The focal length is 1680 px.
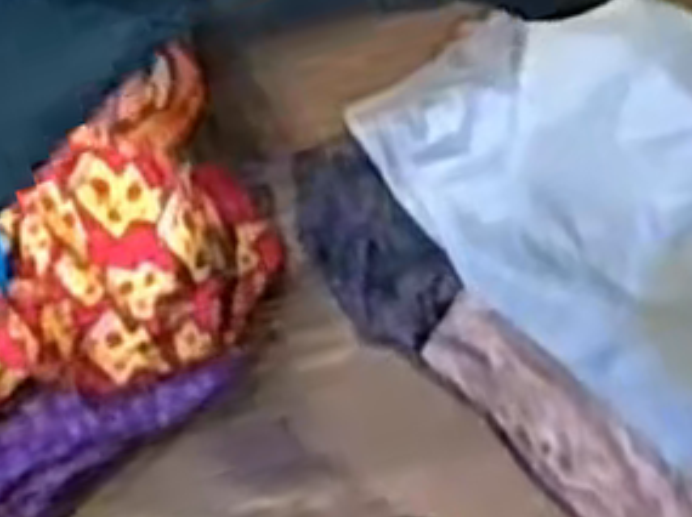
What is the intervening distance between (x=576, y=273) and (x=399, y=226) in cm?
16.3

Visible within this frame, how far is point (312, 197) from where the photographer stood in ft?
5.036

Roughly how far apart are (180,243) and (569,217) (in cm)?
36.1

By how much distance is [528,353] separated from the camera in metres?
1.503

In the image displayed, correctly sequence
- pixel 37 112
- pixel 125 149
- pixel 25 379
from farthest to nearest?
pixel 125 149
pixel 25 379
pixel 37 112

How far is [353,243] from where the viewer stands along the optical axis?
153.1 centimetres

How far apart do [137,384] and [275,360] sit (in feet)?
0.506

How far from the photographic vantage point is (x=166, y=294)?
1403mm

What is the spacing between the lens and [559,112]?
60.17 inches

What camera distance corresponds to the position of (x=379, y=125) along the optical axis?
1.524m

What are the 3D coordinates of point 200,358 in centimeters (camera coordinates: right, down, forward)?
(-12.5, 8.6, 144.7)

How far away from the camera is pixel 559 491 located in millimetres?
1495

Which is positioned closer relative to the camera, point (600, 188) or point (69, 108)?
point (69, 108)

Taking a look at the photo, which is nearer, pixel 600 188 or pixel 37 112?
pixel 37 112

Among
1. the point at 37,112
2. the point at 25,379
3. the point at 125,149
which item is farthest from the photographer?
the point at 125,149

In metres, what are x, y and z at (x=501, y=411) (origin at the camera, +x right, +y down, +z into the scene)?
(0.131, 0.130, 1.462)

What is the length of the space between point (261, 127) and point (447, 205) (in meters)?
0.183

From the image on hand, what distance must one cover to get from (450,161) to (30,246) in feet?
1.272

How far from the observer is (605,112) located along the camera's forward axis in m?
1.527

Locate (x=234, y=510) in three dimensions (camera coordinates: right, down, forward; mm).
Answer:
(-100, 226, 1512)

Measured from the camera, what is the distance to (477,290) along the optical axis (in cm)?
151.0

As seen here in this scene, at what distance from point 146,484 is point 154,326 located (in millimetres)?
172

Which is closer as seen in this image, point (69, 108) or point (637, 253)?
point (69, 108)
